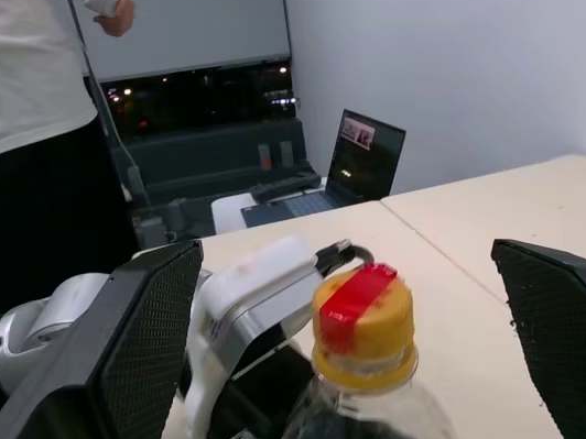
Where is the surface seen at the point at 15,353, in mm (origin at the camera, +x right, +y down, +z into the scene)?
(-160, 78, 254)

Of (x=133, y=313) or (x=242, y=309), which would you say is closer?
(x=133, y=313)

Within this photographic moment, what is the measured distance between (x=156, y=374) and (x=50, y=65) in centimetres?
90.6

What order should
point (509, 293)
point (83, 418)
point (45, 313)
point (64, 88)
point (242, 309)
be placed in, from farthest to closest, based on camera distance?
point (64, 88)
point (45, 313)
point (242, 309)
point (509, 293)
point (83, 418)

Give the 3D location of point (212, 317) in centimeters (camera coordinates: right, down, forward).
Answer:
(-2.6, 3.2, 14.3)

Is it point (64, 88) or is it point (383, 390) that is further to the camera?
point (64, 88)

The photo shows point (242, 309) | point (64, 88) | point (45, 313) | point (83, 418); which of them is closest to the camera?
point (83, 418)

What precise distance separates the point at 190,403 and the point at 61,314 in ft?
0.43

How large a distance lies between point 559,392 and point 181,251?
7.8 centimetres

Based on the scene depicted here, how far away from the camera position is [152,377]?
7.4cm

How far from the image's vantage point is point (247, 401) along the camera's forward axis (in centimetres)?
17.5

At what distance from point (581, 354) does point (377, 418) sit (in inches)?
2.61

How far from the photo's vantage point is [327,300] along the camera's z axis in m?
0.11

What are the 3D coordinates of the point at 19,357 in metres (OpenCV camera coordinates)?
(-0.157, 0.079, 0.253)

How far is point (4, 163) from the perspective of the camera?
2.524ft

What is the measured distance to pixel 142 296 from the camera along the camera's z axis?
0.07 metres

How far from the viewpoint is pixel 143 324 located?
0.232 feet

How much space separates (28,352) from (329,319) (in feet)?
0.73

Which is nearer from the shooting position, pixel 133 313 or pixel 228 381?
pixel 133 313

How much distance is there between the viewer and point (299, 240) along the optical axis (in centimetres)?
16.0

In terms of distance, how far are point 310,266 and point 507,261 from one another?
0.07m

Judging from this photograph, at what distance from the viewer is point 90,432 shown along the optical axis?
61mm

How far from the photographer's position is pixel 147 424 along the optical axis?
0.07 m
